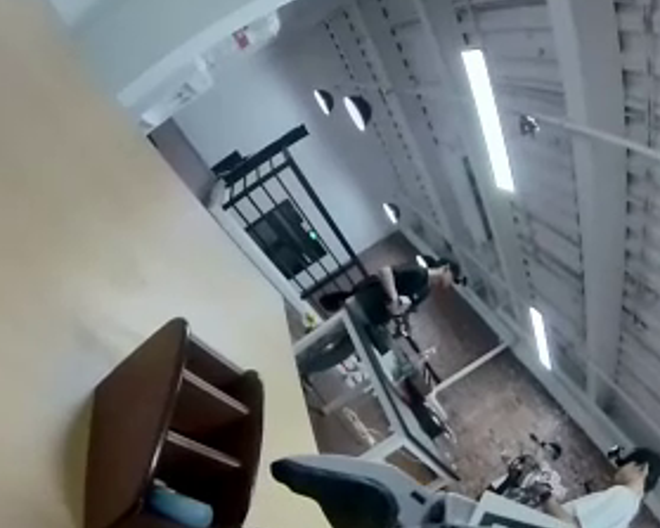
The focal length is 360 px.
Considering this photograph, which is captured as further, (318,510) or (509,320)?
(509,320)

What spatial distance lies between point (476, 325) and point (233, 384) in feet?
13.89

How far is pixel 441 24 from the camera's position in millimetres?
3100

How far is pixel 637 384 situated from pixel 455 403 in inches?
84.40

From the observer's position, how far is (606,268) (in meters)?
2.32

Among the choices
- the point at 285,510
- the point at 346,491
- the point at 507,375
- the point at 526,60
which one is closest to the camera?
the point at 346,491

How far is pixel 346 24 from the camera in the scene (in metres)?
4.69

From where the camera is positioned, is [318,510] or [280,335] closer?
[318,510]

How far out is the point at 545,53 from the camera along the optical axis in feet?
7.28

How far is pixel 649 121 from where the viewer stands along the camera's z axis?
1.60 metres

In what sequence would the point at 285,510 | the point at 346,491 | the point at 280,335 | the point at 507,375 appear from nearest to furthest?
1. the point at 346,491
2. the point at 285,510
3. the point at 280,335
4. the point at 507,375

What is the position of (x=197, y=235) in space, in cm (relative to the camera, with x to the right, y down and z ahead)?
(-29.2, -6.7, 83.4)

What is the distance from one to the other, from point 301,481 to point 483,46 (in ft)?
11.96

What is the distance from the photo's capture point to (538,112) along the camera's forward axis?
8.623 ft

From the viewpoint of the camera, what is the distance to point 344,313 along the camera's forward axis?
7.765 feet

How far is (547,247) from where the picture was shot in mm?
3511

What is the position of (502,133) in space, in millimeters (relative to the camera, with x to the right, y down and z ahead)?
(1190, -1013, 2427)

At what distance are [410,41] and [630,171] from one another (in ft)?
10.40

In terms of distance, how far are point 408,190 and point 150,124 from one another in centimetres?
386.3

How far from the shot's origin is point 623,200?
202.9cm

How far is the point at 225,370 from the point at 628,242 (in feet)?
10.09

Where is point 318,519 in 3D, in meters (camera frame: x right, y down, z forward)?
(-0.040, 0.368, 0.454)

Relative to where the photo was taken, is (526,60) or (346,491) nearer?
(346,491)
